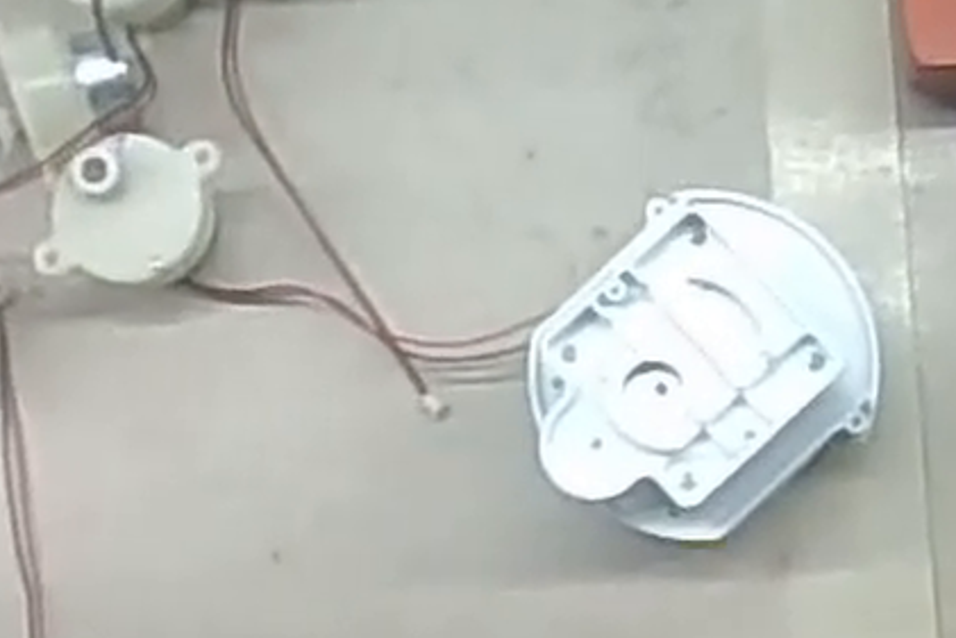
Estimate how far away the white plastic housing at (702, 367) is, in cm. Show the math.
Edges: (525, 369), (880, 369)
Real size: about 7.3 cm
Size in pixels = 880 - 525 = 355 px
Focal length: about 1770 px
Distance from the camera = focal length * real size / size in pixels = 1770 * 7.3 / 355 = 36.4 cm
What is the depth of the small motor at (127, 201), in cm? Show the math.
Edges: (49, 210), (216, 210)
Real size: about 3.6 cm
Size in pixels = 216 - 49 = 167 px
Distance from the camera = focal length * real size / size in pixels = 1770 * 3.6 / 167 = 38.2 cm
